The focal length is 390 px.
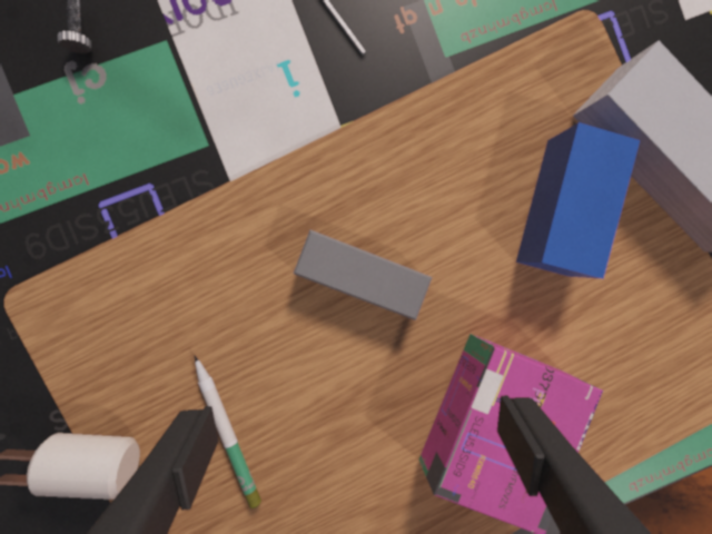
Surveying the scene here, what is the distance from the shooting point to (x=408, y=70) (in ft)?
0.744

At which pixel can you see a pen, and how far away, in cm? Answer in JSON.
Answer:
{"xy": [228, 436], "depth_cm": 21.5}

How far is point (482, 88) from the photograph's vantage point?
0.226 metres

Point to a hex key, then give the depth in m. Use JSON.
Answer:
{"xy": [344, 27], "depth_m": 0.222}

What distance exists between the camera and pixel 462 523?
0.754 ft

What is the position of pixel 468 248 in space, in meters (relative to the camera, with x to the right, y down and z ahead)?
(0.065, -0.011, 0.227)

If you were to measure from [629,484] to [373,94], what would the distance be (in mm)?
278

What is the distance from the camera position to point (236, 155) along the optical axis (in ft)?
0.728

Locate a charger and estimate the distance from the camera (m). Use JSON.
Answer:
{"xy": [77, 466], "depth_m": 0.191}

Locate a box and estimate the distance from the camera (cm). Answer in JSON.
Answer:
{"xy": [474, 444], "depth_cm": 19.3}

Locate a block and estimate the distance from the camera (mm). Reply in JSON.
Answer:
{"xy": [362, 275], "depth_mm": 205}

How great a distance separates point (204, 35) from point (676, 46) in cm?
27.7

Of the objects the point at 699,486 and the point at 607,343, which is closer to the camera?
the point at 607,343

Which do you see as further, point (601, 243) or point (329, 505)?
point (329, 505)

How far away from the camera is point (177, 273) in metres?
0.219

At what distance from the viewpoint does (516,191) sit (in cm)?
22.9

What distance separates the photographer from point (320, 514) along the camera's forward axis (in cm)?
22.5

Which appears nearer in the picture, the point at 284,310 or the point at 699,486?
the point at 284,310

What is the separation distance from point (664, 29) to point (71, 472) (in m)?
0.404

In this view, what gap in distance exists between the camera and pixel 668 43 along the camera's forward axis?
0.235 meters

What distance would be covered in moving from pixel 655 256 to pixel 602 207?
0.217 ft

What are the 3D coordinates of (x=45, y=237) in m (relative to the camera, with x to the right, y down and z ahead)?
(-0.171, -0.016, 0.217)

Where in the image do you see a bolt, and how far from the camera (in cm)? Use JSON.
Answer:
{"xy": [75, 30], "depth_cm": 20.7}
